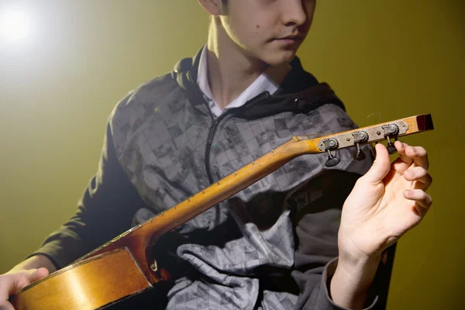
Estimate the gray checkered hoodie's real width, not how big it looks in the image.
458 mm
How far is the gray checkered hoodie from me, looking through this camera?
1086 mm
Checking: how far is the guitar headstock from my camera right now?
890 mm
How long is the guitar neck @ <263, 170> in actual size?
581 mm
